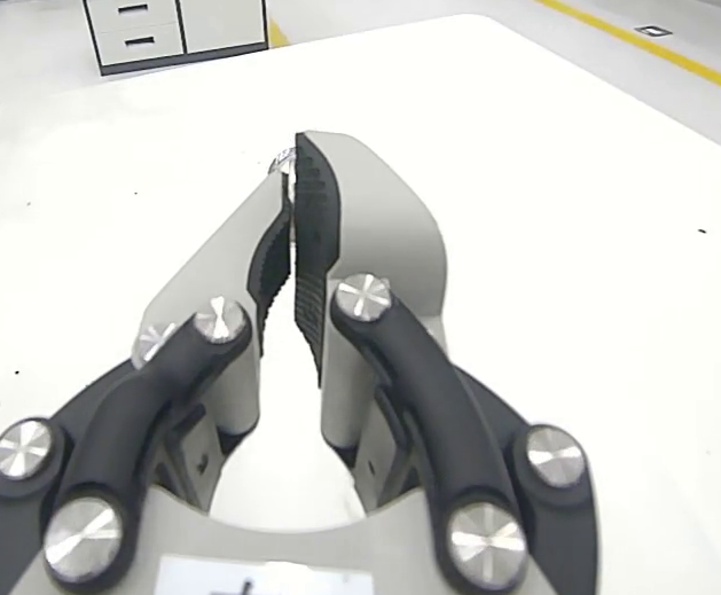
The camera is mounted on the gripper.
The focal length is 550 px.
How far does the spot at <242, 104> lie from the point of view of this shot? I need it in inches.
19.6 in
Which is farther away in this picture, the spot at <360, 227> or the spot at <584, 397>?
the spot at <584, 397>
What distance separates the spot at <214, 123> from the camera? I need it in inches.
18.8 in
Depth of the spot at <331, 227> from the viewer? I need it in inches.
4.2 in
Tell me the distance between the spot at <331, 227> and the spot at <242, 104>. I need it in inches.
17.3 in
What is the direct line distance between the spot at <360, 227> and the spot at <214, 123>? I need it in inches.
16.7 in
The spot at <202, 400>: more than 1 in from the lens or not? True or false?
true
